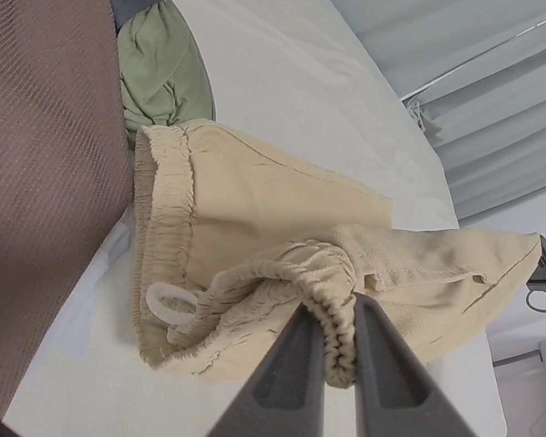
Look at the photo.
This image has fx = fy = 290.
depth from camera for pixel (153, 270)
A rough figure will do.
=> 7 inches
depth from camera for pixel (532, 168)
A rough figure will do.
=> 55 inches
depth from camera for pixel (131, 48)
A rough figure will do.
=> 7 inches
depth from camera for pixel (249, 70)
A rough figure will do.
=> 14 inches
